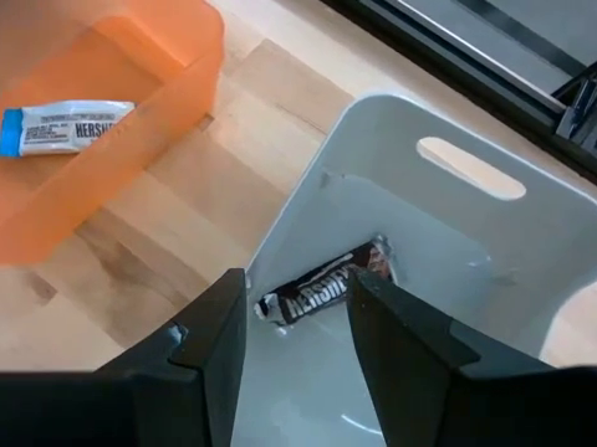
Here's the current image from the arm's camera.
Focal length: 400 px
Between the point at (577,109) and the dark bar at (323,288), what's closest to the camera? Reply in plain English.
Answer:
The dark bar at (323,288), it seems.
Between the grey tray at (570,248) and the orange tray at (184,50), what's closest to the camera? Reply in plain English.
Answer:
The grey tray, it seems.
Between the point at (328,328) and the point at (488,344), what's closest to the camera? Reply in plain English.
Answer:
The point at (488,344), it seems.
Between the point at (172,147) and the point at (591,226), what's closest to the camera? Reply in plain English.
Answer:
The point at (591,226), it seems.
What is the distance between the camera and the point at (218,180)? Reply in plain English.
Answer:
Somewhere near 10.0 inches.
Is the point at (146,169) at less than 4 inches from the camera? Write 1 for yes and 0 for no.
Answer:
0
